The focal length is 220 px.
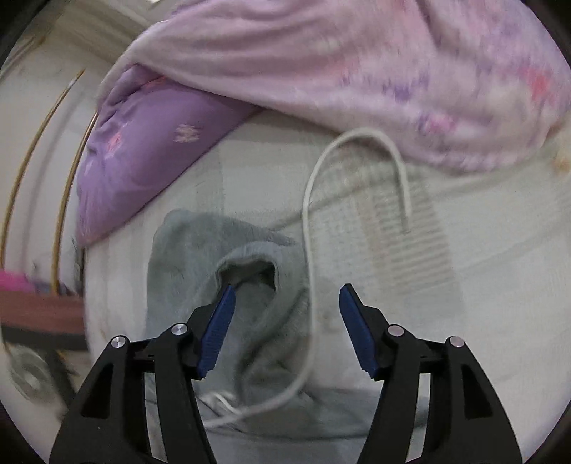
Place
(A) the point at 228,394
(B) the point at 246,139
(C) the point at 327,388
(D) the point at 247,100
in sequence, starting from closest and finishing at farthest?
(C) the point at 327,388
(A) the point at 228,394
(D) the point at 247,100
(B) the point at 246,139

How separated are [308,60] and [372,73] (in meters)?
0.07

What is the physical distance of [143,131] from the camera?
29.7 centimetres

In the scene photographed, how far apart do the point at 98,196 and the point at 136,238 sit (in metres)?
0.18

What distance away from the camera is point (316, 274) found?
0.655 feet

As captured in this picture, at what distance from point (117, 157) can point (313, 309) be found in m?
0.48

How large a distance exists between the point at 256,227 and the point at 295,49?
20.0cm

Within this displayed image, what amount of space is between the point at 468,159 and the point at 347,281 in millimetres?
166

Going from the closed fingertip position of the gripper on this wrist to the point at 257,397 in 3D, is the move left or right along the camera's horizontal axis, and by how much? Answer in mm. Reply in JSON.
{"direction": "left", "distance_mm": 30}

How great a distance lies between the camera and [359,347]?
0.08 meters

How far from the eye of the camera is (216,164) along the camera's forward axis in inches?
11.41

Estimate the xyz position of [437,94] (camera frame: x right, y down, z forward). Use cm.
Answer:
(13.9, -12.6, 13.5)

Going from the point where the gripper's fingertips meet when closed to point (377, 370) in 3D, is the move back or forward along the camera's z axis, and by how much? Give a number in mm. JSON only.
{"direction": "back", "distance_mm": 69}

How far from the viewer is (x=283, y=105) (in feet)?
0.69

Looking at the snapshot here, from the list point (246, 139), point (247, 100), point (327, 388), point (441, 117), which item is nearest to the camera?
point (441, 117)

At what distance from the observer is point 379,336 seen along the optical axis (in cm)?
7.3

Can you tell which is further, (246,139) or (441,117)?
(246,139)

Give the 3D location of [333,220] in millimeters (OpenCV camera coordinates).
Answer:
(44, -11, 202)

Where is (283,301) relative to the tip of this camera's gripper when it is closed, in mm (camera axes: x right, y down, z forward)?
(-3, 22, 51)

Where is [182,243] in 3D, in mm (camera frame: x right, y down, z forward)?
(-127, 13, 253)

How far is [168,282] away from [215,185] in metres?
0.15

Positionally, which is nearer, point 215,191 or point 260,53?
point 260,53

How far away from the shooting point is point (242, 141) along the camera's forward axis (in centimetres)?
27.5

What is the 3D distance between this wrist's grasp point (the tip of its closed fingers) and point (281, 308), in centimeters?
6.0

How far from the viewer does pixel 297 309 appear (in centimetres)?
19.2

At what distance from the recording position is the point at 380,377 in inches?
2.39

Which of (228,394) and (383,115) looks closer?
(383,115)
